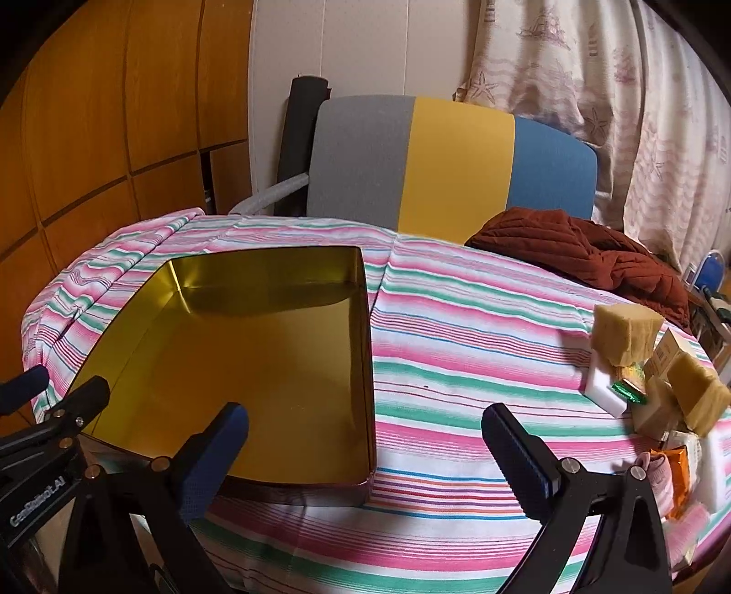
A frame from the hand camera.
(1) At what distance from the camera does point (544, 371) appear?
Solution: 26.2 centimeters
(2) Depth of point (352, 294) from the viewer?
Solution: 33.9 centimeters
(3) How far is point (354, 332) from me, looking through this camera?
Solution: 28.8 centimeters
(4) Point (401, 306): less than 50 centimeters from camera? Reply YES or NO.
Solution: YES
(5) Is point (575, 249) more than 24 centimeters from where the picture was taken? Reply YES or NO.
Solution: YES
